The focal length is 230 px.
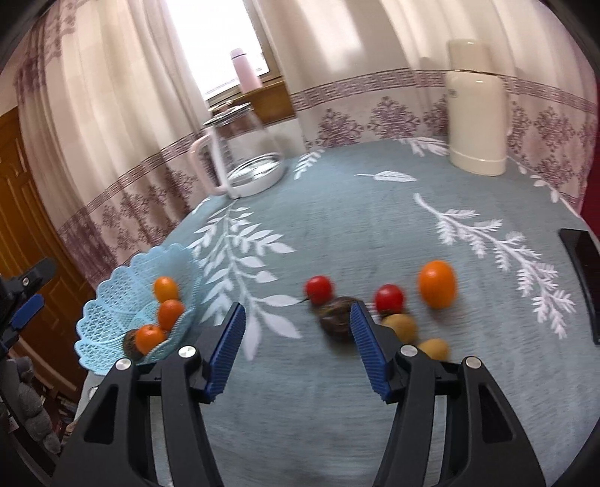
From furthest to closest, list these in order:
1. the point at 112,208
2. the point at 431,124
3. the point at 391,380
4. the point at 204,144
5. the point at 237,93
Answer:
the point at 112,208, the point at 237,93, the point at 431,124, the point at 204,144, the point at 391,380

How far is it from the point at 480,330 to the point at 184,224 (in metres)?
0.525

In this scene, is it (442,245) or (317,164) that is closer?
(442,245)

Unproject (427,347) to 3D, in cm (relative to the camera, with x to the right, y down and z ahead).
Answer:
(9.0, 7.0, 13.2)

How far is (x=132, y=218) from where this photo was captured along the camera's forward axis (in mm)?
879

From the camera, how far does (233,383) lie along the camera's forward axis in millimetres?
173

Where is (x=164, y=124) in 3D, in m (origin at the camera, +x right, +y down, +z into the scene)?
(-0.428, -0.392, 0.572)

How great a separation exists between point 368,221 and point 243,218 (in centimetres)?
21.9

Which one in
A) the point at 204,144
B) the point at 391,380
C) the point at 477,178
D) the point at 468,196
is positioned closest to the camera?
the point at 391,380

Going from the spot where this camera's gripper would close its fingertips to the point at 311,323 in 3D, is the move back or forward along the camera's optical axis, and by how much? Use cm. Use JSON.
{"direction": "forward", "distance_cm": 7.5}

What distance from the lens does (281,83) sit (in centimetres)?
51.8

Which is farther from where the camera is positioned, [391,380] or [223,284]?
[223,284]

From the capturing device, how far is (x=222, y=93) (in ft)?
2.268

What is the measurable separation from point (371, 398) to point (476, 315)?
4.45 inches

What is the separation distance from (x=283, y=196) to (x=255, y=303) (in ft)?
0.756

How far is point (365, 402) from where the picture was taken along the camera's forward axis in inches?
5.28

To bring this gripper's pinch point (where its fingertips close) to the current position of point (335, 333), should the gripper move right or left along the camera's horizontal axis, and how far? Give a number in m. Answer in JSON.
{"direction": "right", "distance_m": 0.028}

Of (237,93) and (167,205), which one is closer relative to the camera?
(237,93)

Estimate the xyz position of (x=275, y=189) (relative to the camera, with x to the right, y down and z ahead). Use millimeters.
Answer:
(-47, -116, 457)

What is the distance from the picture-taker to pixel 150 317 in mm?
263

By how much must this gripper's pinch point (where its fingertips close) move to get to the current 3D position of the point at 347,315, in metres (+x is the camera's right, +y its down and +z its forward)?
(0.038, 0.018, 0.045)

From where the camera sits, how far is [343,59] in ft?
1.420

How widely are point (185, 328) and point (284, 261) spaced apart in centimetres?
14.0

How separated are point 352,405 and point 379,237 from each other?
0.188 meters

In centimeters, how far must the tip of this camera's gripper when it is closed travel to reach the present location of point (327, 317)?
5.9

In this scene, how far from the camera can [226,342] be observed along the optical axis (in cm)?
8.5

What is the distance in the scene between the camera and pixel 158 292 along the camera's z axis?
0.260 metres
